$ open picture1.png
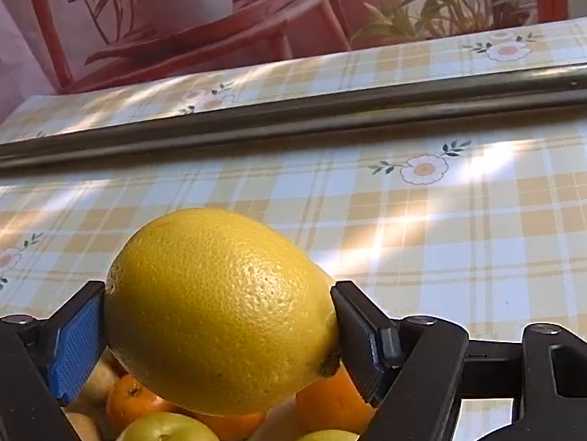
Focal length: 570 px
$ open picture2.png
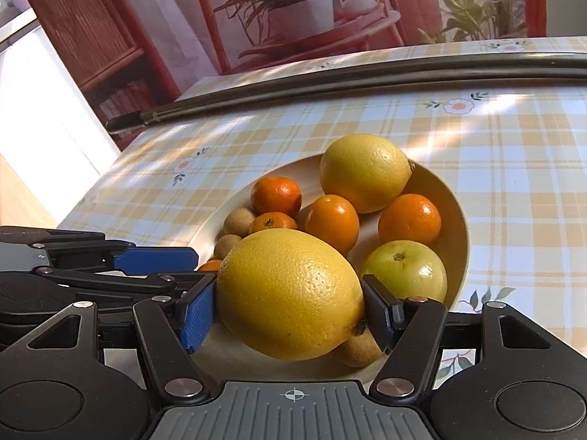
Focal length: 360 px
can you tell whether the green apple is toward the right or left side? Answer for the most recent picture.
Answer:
Right.
